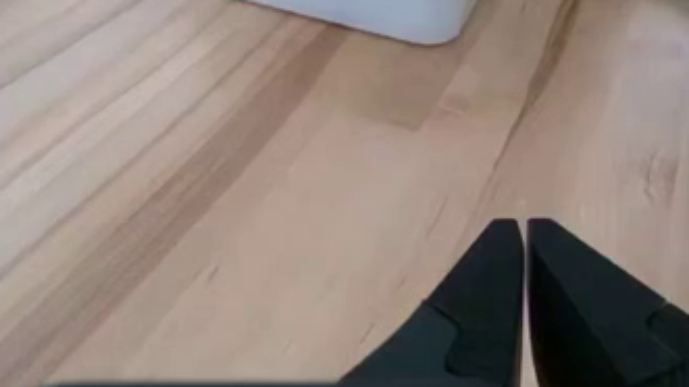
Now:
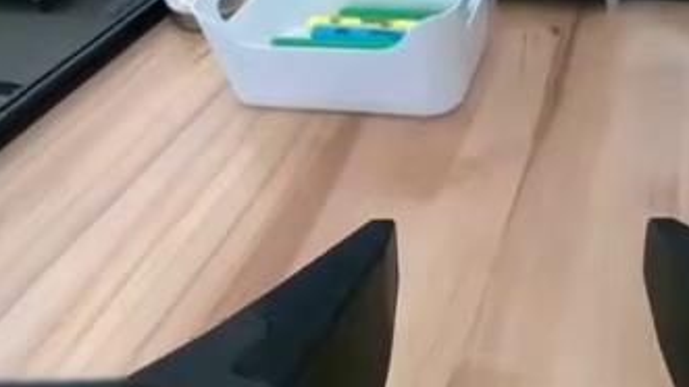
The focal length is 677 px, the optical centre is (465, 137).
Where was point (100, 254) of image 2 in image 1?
[17, 117]
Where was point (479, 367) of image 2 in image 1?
hidden
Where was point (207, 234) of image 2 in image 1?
[150, 118]
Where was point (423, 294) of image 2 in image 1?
[393, 228]
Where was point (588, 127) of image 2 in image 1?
[587, 90]
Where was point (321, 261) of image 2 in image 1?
on the gripper
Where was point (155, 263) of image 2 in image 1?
[83, 138]
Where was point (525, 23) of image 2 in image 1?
out of view
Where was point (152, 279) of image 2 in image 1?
[78, 156]
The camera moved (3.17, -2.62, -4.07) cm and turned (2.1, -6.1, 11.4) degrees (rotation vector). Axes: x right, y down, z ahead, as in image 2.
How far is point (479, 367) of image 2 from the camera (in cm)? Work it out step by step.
Same point in image 1: hidden, so can't triangulate
Depth ~ 31.8 cm
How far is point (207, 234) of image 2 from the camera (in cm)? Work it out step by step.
Same point in image 1: (150, 118)
Lens distortion: small
Corrected for the turn = (150, 118) rotated by (-2.1, 6.1, -11.4) degrees = (238, 196)
Disparity in y = 196 - 234 = -38 px
Pixels from centre = 196 - 137 = 59 px
Depth = (focal length * move down - pixels from centre * move ahead) / disparity = (677 * (-2.62) - 59 * (-4.07)) / (-38) = (-1773.74 - (-240.13)) / (-38) = -1533.61 / (-38) = 40.4 cm
